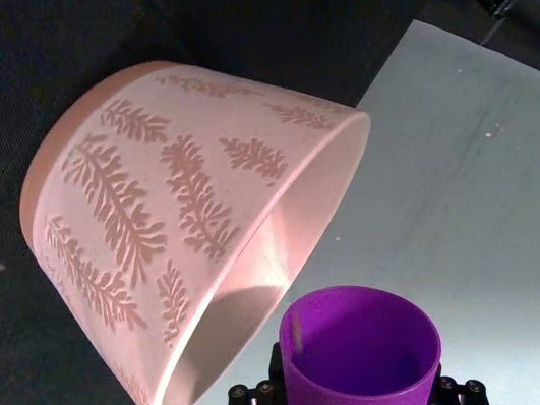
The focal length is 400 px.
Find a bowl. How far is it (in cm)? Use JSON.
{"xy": [152, 197], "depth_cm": 10.9}
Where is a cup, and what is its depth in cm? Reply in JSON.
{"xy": [357, 370], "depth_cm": 16.1}
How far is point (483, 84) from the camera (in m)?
0.778
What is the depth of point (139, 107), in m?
0.124
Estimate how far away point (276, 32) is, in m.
0.218
